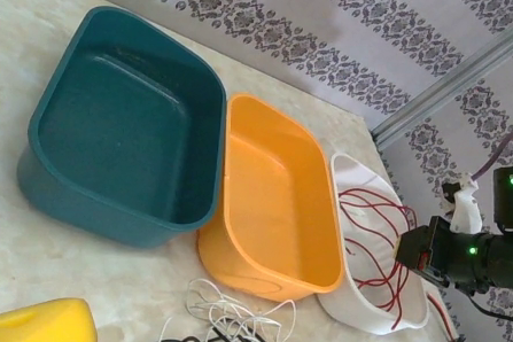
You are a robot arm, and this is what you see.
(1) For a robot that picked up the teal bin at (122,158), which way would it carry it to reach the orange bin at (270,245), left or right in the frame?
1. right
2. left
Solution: 1
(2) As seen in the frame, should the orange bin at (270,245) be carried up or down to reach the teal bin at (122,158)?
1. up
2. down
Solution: 1
